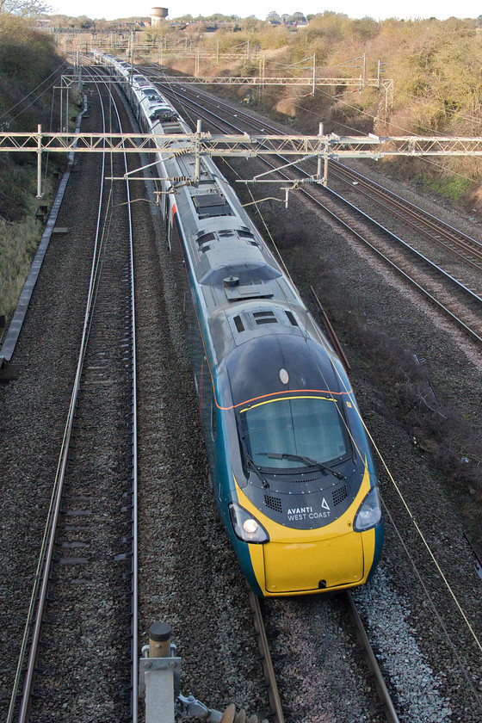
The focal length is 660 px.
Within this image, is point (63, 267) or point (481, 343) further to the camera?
point (63, 267)

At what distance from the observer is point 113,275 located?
19.7m

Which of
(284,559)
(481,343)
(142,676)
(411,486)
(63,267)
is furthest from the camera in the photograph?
(63,267)

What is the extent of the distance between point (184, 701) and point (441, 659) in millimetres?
3694

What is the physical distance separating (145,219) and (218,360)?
16.9m

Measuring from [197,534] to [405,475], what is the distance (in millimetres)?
3712

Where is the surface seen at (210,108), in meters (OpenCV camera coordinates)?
(-2.42, -20.06, 51.97)

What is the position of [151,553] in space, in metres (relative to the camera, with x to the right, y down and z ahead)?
(-1.24, 2.67, 9.14)

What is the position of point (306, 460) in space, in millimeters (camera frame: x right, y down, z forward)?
(821, 1229, 8188)

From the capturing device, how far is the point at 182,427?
12.1 metres

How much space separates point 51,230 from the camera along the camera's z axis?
77.3ft

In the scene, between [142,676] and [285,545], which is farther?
[285,545]

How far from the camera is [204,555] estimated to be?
29.7 ft

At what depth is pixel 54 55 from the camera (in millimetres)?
61719

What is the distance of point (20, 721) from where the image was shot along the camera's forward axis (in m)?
6.64

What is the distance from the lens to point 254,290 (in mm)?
11250

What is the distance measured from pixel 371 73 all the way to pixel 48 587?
49081 mm

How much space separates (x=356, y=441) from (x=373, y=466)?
1.27 feet

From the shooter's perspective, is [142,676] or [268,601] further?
[268,601]

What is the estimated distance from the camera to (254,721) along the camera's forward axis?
20.7ft

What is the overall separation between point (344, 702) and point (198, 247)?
30.7ft

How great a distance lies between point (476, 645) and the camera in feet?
25.6

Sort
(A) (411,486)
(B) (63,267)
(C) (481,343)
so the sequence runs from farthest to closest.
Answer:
(B) (63,267), (C) (481,343), (A) (411,486)
